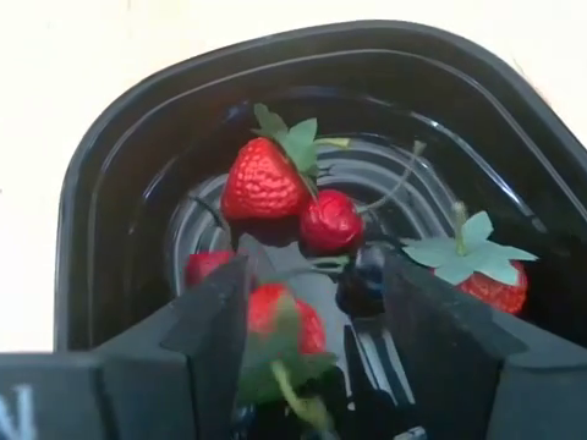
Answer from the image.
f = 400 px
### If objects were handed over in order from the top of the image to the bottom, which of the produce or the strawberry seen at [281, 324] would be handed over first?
the produce

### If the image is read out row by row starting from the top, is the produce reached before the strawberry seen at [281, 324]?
yes

